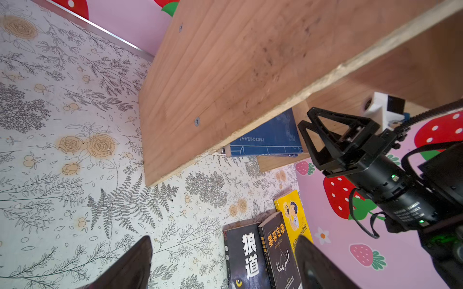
How far from the tips of my gripper is the navy book seen at (272, 140)? Reply in plain English.
The distance from the fingertips to the navy book seen at (272, 140) is 18.4 centimeters.

